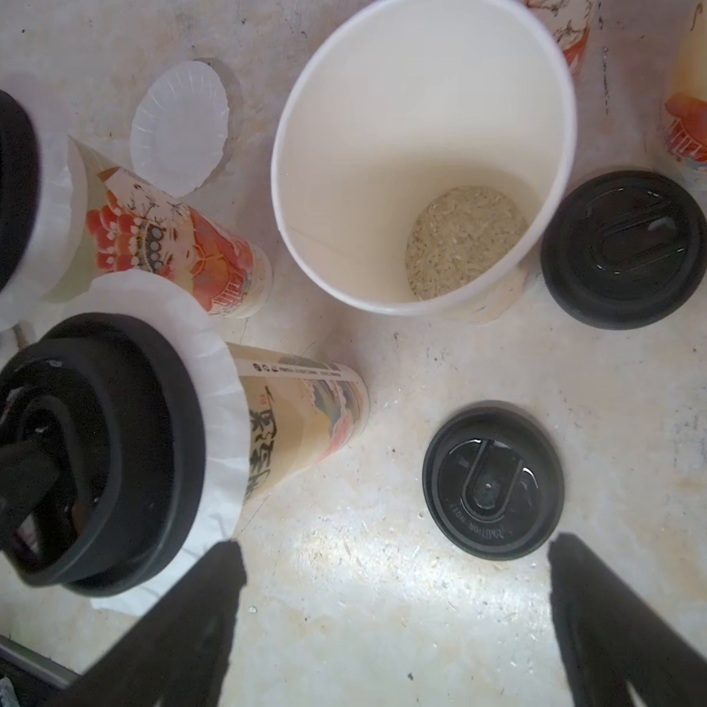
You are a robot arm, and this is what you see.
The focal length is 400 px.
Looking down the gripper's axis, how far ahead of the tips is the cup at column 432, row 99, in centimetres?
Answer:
Only counting the approach direction, the cup at column 432, row 99 is forward of the fingertip plane by 10.8 centimetres.
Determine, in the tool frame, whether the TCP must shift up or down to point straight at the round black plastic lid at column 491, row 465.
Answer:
For pointing at the round black plastic lid at column 491, row 465, the required vertical shift in the end effector's frame is down.
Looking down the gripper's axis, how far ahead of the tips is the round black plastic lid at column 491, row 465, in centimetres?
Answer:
Only counting the approach direction, the round black plastic lid at column 491, row 465 is forward of the fingertip plane by 12.9 centimetres.
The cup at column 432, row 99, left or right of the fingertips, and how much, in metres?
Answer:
To line the gripper up with the cup at column 432, row 99, it needs to move 0.014 metres right.
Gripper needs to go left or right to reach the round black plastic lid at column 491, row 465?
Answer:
The lateral correction needed for the round black plastic lid at column 491, row 465 is to the right.
